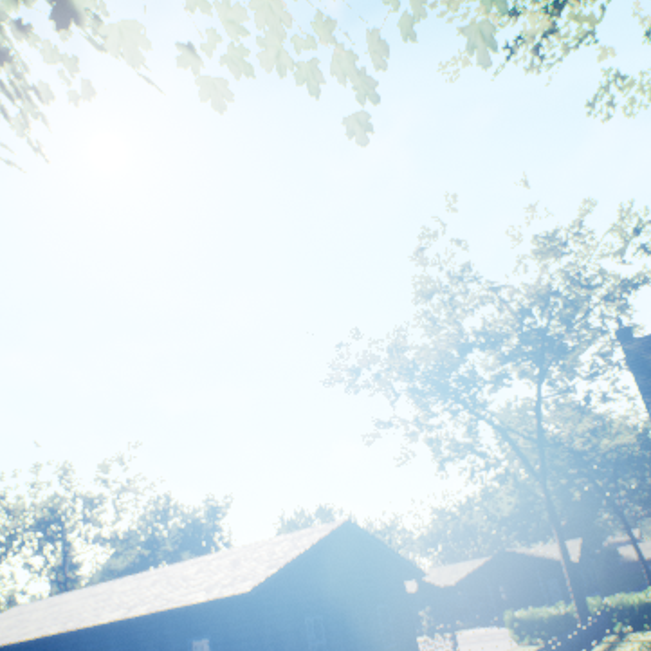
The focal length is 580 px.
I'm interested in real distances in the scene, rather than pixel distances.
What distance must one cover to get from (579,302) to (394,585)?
18.2m

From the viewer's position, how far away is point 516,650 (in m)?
31.2

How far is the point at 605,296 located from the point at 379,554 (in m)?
19.7

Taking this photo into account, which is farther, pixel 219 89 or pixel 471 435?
pixel 471 435

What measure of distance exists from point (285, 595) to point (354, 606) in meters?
4.21

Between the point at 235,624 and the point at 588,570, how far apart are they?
194 feet

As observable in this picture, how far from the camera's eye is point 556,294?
29.6m

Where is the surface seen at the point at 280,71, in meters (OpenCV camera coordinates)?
(-0.60, -3.24, 7.82)

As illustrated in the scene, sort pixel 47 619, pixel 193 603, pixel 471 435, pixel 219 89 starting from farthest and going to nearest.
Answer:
1. pixel 471 435
2. pixel 47 619
3. pixel 193 603
4. pixel 219 89

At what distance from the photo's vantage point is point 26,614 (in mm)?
25471

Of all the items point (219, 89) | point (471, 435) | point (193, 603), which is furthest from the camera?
point (471, 435)

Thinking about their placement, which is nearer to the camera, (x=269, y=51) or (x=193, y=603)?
(x=269, y=51)

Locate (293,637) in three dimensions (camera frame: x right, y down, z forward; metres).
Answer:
(-1.01, 9.61, 16.80)

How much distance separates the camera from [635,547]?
50.0 meters

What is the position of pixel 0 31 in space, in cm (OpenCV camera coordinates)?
(-618, -550, 1142)

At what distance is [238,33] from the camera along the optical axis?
7.45m

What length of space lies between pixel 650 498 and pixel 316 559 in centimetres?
4437

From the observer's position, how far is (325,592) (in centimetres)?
1914

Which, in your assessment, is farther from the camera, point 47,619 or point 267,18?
point 47,619

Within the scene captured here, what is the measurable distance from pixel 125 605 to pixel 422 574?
1283cm

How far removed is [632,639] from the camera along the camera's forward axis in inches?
1082

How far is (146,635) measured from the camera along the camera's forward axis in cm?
1811

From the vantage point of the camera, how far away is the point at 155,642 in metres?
17.8
